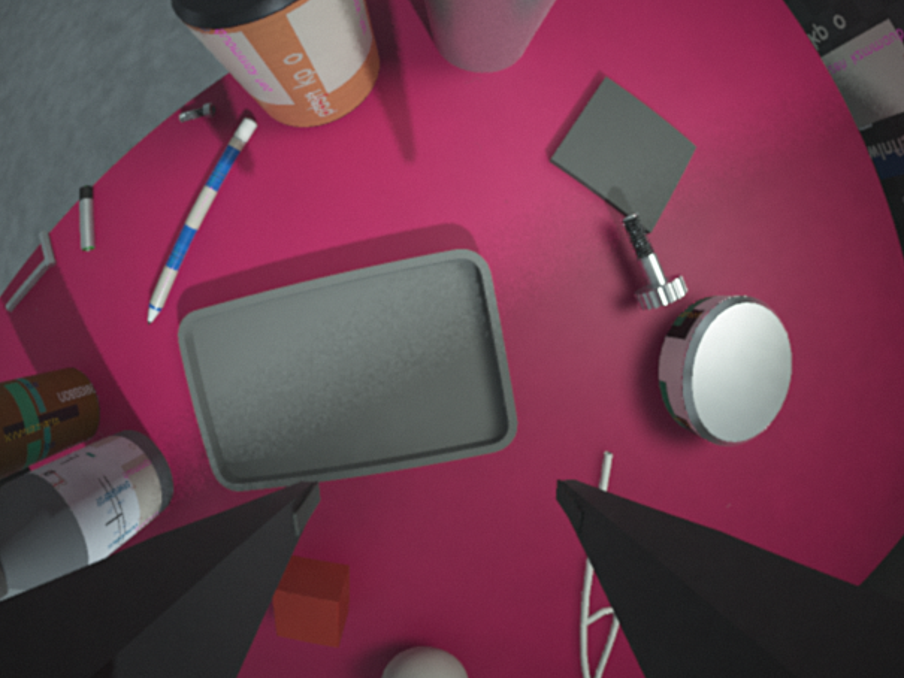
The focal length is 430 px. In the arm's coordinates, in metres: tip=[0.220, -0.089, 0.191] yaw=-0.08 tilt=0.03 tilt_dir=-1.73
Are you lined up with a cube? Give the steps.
Cube: at (313, 601)
Where the gripper would land: (437, 411)
Offset right in the picture ≈ -0.070 m
Offset up in the picture ≈ -0.101 m
Picture right, in the arm's axes = (cos(yaw), sin(yaw)) = (cos(-0.08), sin(-0.08)) = (0.997, -0.080)
Picture up, in the arm's axes = (-sin(yaw), cos(yaw)) = (0.080, 0.997)
Move = offset right × picture right + offset up × picture up = -0.070 × (0.997, -0.080) + (-0.101) × (0.080, 0.997) = (-0.078, -0.095) m
Target = tip + move = (0.220, -0.089) + (-0.078, -0.095) = (0.142, -0.184) m
Distance to move = √((-0.078)² + (-0.095)²) = 0.123 m
Lined up (within 0.02 m)? 0.123 ≥ 0.02, so no
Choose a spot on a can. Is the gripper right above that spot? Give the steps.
Can: at (725, 368)
Where the gripper would land: (437, 411)
Offset right in the picture ≈ 0.151 m
Offset up in the picture ≈ 0.025 m
Picture right, in the arm's axes = (cos(yaw), sin(yaw)) = (cos(-0.08), sin(-0.08)) = (0.997, -0.080)
Picture up, in the arm's axes = (-sin(yaw), cos(yaw)) = (0.080, 0.997)
Move = offset right × picture right + offset up × picture up = 0.151 × (0.997, -0.080) + 0.025 × (0.080, 0.997) = (0.153, 0.013) m
Target = tip + move = (0.220, -0.089) + (0.153, 0.013) = (0.373, -0.076) m
Distance to move = √(0.153² + 0.013²) = 0.154 m
Lined up (within 0.02 m)? 0.154 ≥ 0.02, so no
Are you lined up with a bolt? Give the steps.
Bolt: at (652, 271)
Where the gripper would land: (437, 411)
Offset right in the picture ≈ 0.112 m
Offset up in the picture ≈ 0.075 m
Picture right, in the arm's axes = (cos(yaw), sin(yaw)) = (cos(-0.08), sin(-0.08)) = (0.997, -0.080)
Picture up, in the arm's axes = (-sin(yaw), cos(yaw)) = (0.080, 0.997)
Move = offset right × picture right + offset up × picture up = 0.112 × (0.997, -0.080) + 0.075 × (0.080, 0.997) = (0.118, 0.066) m
Target = tip + move = (0.220, -0.089) + (0.118, 0.066) = (0.338, -0.023) m
Distance to move = √(0.118² + 0.066²) = 0.135 m
Lined up (within 0.02 m)? 0.135 ≥ 0.02, so no
